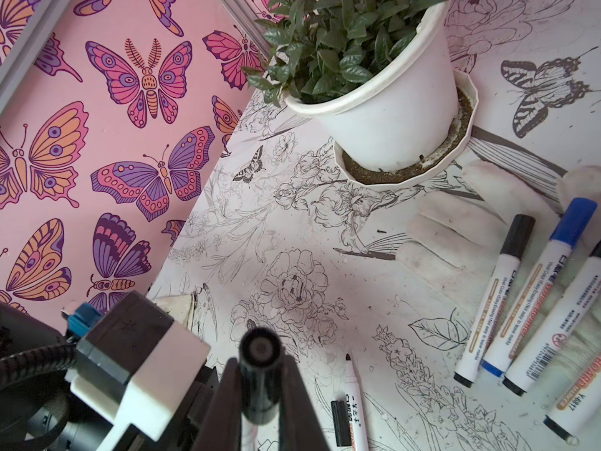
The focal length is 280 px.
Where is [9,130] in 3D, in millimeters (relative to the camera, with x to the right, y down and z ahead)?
(-521, -158, 426)

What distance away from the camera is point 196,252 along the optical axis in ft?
1.815

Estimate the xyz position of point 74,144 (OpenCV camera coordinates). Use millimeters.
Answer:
(-451, -151, 497)

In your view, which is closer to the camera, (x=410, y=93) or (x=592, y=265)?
(x=592, y=265)

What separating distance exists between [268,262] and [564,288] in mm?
308

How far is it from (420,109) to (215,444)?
0.298 meters

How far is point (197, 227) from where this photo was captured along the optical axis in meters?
0.585

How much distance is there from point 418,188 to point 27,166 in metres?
0.659

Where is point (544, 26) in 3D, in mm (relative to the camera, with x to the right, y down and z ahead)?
(252, -195, 330)

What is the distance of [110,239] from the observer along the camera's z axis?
593 millimetres

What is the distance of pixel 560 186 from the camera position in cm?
26.4

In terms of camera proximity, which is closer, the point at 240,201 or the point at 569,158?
the point at 569,158

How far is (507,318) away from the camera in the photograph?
0.243 meters

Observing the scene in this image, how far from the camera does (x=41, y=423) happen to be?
148mm

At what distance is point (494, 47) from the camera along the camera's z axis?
352 millimetres

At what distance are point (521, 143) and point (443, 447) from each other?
0.261 metres

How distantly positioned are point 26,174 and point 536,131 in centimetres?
75.4

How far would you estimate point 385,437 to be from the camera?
0.272 m

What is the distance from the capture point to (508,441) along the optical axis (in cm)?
23.3

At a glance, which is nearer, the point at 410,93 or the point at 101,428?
the point at 101,428

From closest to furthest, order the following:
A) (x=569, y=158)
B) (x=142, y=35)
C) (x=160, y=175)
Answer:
(x=569, y=158) → (x=142, y=35) → (x=160, y=175)

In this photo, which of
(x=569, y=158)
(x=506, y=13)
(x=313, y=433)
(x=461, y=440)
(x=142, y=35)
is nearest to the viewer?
(x=313, y=433)

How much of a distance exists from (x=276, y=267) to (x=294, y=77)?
0.240 metres
